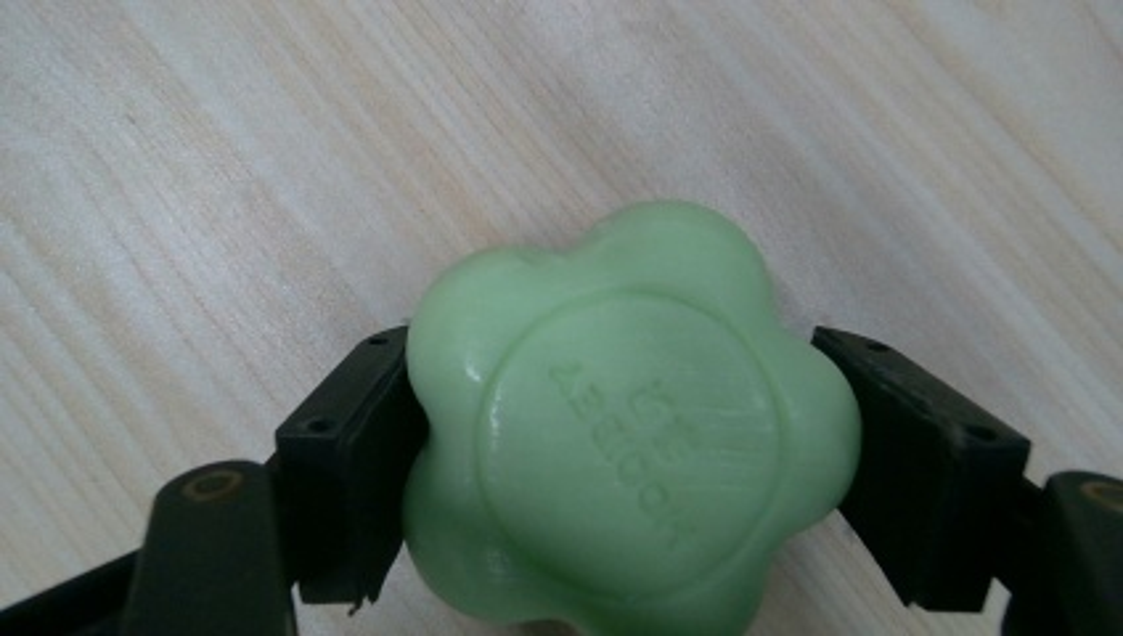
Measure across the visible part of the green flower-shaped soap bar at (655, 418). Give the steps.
True span ≈ 5.2 cm
Endpoints: (430, 418), (856, 418)
Apparent span = 856 - 430 = 426 px
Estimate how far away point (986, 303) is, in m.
0.111
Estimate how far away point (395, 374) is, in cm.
7.8
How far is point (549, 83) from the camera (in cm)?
10.7
